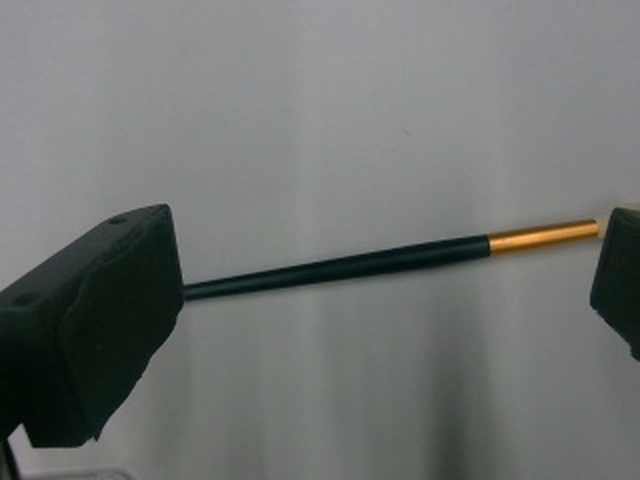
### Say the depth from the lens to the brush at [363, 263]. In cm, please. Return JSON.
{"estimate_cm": 14.4}

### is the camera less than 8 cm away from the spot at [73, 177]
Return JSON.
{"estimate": false}

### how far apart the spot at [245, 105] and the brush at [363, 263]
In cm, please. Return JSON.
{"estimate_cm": 7.1}

